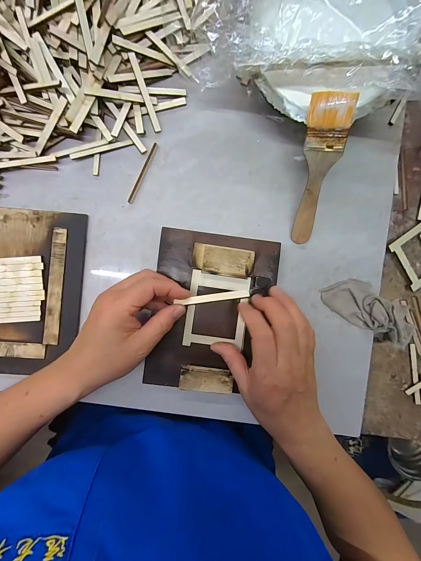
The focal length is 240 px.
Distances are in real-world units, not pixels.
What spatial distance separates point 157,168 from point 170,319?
191 millimetres

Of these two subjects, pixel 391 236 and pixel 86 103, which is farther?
pixel 391 236

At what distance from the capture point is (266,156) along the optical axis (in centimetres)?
30.9

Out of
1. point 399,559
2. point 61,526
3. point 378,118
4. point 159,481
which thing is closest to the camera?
point 61,526

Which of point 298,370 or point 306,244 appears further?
point 306,244

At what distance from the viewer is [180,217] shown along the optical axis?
0.300 metres

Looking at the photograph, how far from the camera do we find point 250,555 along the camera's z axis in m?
0.175

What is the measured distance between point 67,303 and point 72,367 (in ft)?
0.321

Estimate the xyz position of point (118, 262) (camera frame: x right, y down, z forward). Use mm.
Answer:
(-114, -22, 297)

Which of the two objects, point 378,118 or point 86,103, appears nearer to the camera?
point 86,103

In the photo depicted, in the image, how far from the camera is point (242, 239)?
0.296 m

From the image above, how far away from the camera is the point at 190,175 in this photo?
30.3 cm

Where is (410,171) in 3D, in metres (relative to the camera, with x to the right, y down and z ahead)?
(0.267, -0.146, 0.323)

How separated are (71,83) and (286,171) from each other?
270mm

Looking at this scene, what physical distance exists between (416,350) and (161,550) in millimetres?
358

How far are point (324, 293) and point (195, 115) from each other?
276 millimetres

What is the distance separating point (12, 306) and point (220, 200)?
27.8 centimetres

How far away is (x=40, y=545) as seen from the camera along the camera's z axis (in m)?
0.154

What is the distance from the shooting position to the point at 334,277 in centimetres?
30.8

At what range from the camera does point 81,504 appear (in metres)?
0.178

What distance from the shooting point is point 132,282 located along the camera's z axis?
0.234 m

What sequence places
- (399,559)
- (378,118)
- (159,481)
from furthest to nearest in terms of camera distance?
(378,118) > (399,559) > (159,481)

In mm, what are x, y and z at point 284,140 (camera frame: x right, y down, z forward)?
(95, -179, 309)
